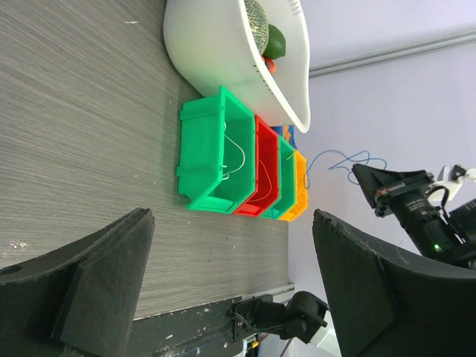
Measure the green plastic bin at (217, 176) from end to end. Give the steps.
Real size ≈ 18.0 cm
Edge pixels: (215, 211), (218, 93)
Size in the image = sqrt((218 - 215)^2 + (211 - 93)^2) = 118 px
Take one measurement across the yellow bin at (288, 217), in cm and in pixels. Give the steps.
Real size ≈ 17.6 cm
Edge pixels: (291, 220), (305, 159)
Size in the image = sqrt((305 - 291)^2 + (220 - 159)^2) = 63 px
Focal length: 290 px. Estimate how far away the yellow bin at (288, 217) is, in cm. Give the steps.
Depth = focal length * real size / size in the image = 290 * 17.6 / 63 = 81.0 cm
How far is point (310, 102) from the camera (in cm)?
102.6
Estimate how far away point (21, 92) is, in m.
0.255
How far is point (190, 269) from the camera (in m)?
0.453
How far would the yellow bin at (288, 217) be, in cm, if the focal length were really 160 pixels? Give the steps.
Depth = focal length * real size / size in the image = 160 * 17.6 / 63 = 44.7 cm
